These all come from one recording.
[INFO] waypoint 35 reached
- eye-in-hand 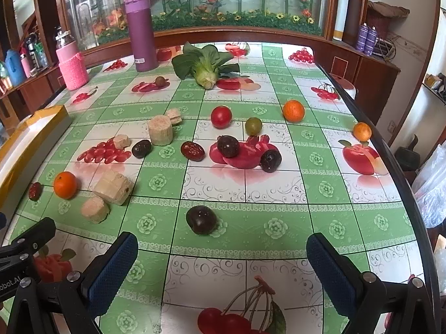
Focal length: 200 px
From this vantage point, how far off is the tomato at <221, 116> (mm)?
265 mm
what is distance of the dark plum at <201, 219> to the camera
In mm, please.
169 mm
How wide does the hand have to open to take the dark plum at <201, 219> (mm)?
25 mm
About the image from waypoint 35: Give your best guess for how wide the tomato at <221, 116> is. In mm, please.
31 mm
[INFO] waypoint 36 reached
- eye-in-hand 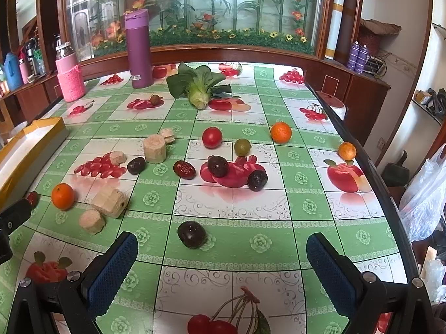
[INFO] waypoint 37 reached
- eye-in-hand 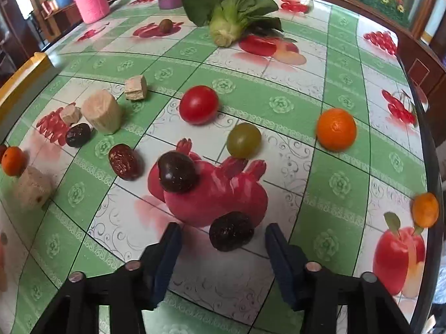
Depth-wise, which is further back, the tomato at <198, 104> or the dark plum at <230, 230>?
the tomato
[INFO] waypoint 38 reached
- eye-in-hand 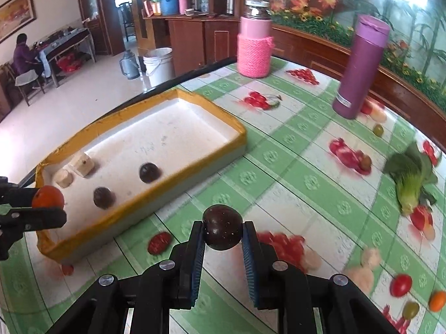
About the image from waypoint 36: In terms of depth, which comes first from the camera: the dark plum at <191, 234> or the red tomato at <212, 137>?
the dark plum
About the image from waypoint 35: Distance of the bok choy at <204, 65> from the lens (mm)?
350 mm
